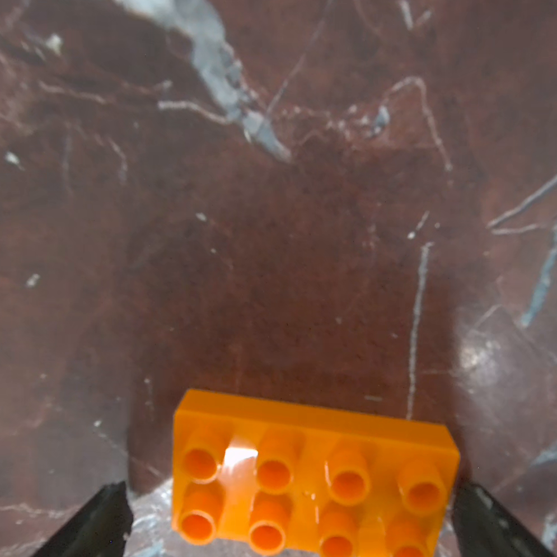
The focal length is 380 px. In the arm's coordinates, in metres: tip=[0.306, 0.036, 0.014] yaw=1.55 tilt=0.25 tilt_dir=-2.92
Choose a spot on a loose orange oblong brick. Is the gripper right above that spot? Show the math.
Loose orange oblong brick: pixel (313, 475)
Going straight down, the gripper lands at: (291, 503)
Gap right in the picture ≈ 0.005 m
Gap up in the picture ≈ 0.012 m
Picture right, in the arm's axes = (cos(yaw), sin(yaw)) = (cos(1.55), sin(1.55)) = (0.021, 1.000)
Picture up, in the arm's axes = (-sin(yaw), cos(yaw)) = (-1.000, 0.021)
Move = gap right × picture right + gap up × picture up = 0.005 × (0.021, 1.000) + 0.012 × (-1.000, 0.021) = (-0.012, 0.005) m
Goal = tip + move = (0.306, 0.036) + (-0.012, 0.005) = (0.294, 0.041) m
Length of the move = √((-0.012)² + 0.005²) = 0.013 m
Lined up (within 0.02 m)? 0.013 < 0.02, so yes
